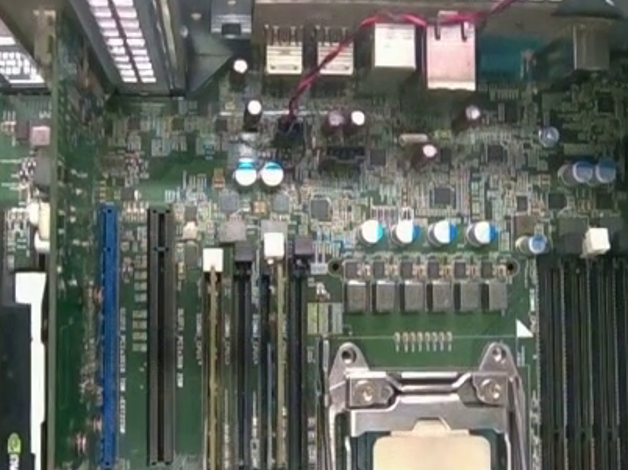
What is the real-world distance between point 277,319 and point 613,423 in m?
0.130

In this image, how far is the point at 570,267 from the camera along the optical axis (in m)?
0.239

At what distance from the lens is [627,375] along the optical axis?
23.8cm

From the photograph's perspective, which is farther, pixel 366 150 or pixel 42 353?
pixel 366 150

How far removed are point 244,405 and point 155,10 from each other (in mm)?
134

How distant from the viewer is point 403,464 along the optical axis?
0.720 feet

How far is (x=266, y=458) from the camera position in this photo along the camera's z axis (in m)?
0.217

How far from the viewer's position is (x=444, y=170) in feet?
0.786

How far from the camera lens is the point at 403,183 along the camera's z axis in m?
0.236

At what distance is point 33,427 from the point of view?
0.471ft

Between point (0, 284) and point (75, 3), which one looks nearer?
point (75, 3)

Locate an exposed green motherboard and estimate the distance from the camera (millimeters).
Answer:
(377,206), 234 millimeters

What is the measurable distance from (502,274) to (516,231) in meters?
0.017

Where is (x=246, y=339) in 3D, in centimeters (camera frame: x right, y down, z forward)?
(-2.5, 3.8, 22.0)

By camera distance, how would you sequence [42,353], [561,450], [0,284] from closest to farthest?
[42,353] < [0,284] < [561,450]

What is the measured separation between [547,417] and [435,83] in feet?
0.421

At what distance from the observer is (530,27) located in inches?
8.88

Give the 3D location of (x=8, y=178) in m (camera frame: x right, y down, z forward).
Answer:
(-0.110, -0.020, 0.214)
